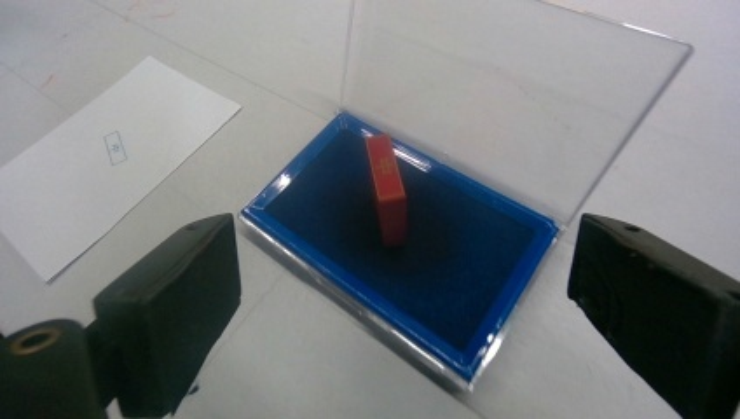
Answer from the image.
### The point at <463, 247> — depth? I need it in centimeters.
17.4 centimeters from the camera.

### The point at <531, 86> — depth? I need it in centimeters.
23.8 centimeters from the camera.

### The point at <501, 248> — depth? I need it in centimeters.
17.1 centimeters from the camera.

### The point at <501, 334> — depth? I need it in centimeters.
16.7 centimeters from the camera.

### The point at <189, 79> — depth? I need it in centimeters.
27.5 centimeters from the camera.

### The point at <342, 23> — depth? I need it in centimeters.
29.1 centimeters from the camera.

